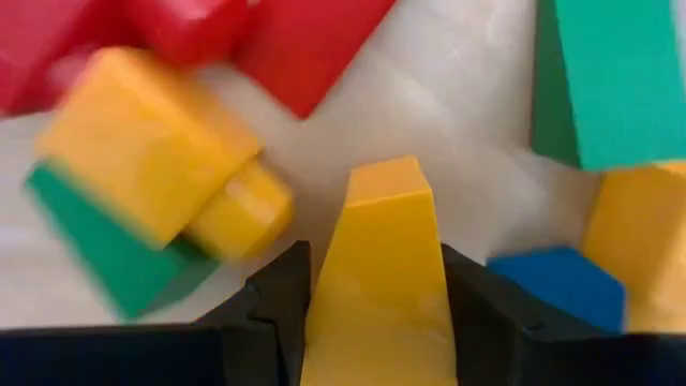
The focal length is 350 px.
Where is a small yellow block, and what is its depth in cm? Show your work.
Location: (247, 214)
Edge pixels: (210, 252), (280, 181)
Size in the image = √((280 − 210)² + (252 − 181)²) = 100 px
Real size ≈ 2.8 cm
Distance from the camera = focal length × real size / size in the image = 350 × 2.8 / 100 = 9.8 cm
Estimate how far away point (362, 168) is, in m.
0.109
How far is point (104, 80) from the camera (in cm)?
7.7
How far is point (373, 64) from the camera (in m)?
0.104
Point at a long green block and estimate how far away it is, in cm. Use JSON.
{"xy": [608, 124], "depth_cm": 8.5}
